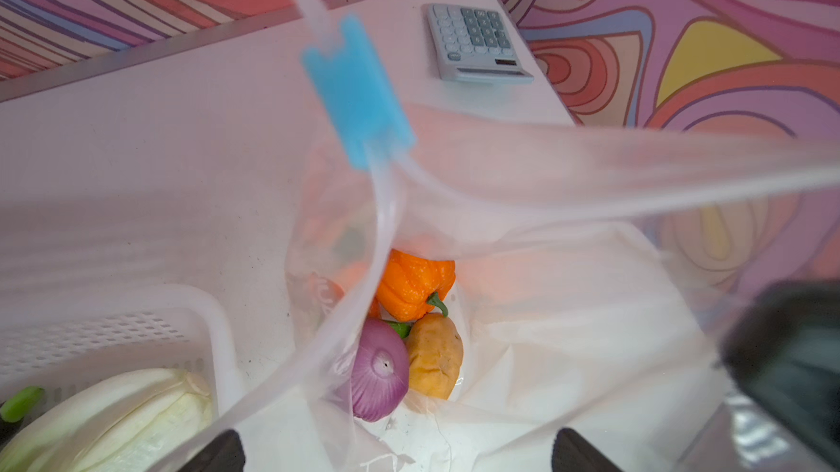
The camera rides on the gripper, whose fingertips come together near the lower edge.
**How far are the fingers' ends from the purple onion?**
about 0.165 meters

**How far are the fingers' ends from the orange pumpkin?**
about 0.202 meters

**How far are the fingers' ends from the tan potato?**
about 0.209 meters

